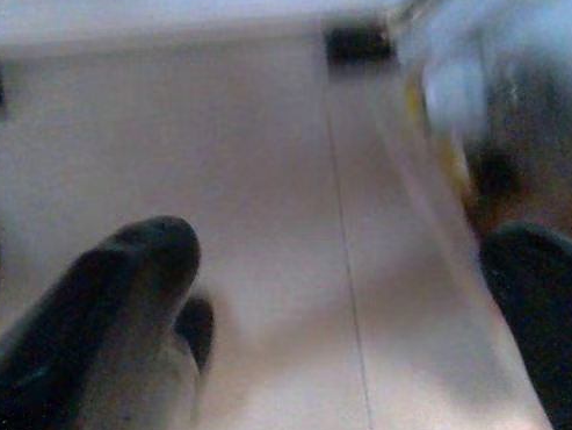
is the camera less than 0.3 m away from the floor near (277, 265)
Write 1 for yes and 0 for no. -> 0
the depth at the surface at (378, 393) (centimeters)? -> About 64 cm.
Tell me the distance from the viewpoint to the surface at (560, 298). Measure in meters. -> Approximately 0.08 m.
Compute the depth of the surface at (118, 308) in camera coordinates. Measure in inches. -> Close to 3 in.
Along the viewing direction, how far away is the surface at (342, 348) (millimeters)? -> Roughly 634 mm from the viewpoint.
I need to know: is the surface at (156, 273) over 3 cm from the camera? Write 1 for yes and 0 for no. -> 1
